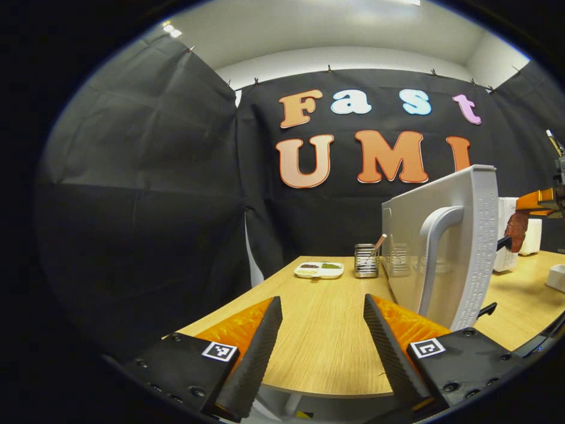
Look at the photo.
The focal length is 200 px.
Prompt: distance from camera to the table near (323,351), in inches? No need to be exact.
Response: The depth is 8 in.

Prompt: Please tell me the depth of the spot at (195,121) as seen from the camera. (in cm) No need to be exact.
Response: Close to 79 cm.

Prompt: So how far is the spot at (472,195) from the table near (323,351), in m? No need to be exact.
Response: Somewhere around 0.27 m.

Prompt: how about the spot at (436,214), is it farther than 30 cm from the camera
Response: no

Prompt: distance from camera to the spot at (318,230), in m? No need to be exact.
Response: About 0.97 m from the camera.

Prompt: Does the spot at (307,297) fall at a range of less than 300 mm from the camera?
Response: no

